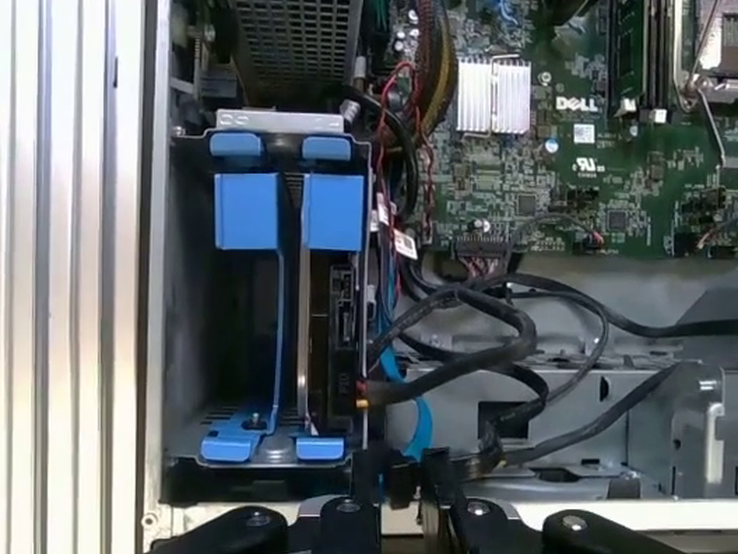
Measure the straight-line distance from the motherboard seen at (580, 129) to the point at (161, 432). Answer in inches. 11.7 in
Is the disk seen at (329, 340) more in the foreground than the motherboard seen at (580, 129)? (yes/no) Yes
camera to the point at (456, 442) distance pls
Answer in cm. 25.0 cm
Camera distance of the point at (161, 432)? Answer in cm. 17.6 cm
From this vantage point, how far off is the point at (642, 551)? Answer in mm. 92 mm
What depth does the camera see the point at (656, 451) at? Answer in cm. 23.5 cm
